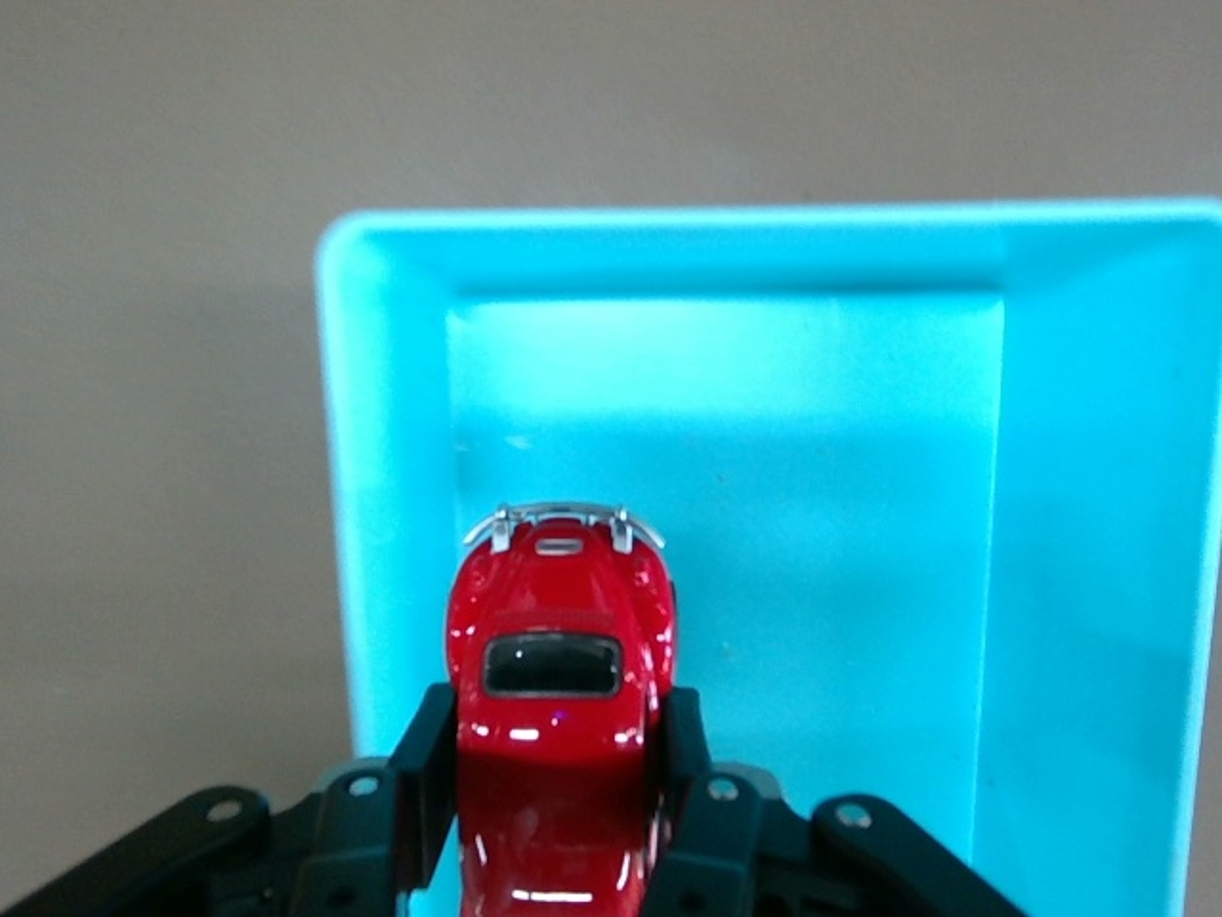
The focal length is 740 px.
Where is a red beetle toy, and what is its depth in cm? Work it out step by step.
Pixel: (556, 671)
Opposite edges: (459, 710), (659, 710)
Apparent size = 659 - 459 = 200 px
True size ≈ 3.6 cm
Depth = focal length · true size / apparent size = 740 · 3.6 / 200 = 13.3 cm
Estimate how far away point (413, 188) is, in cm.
28.4
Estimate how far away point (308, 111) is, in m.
0.280
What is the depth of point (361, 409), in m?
0.203
